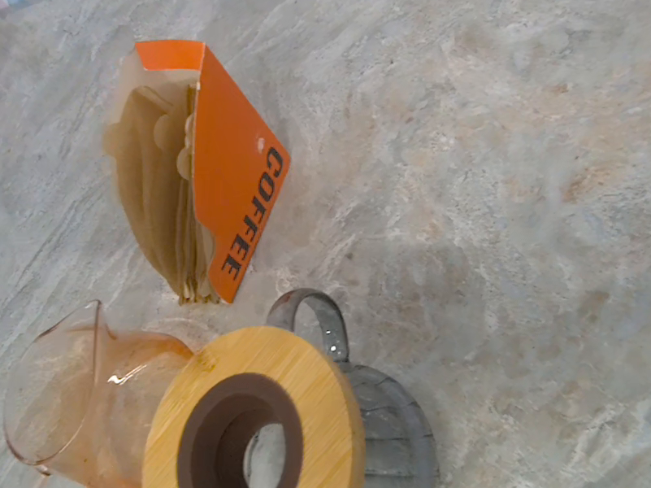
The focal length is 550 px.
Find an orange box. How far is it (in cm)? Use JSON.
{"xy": [240, 163], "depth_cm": 34.5}
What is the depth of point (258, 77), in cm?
44.7
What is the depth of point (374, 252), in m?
0.346
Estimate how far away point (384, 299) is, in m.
0.333
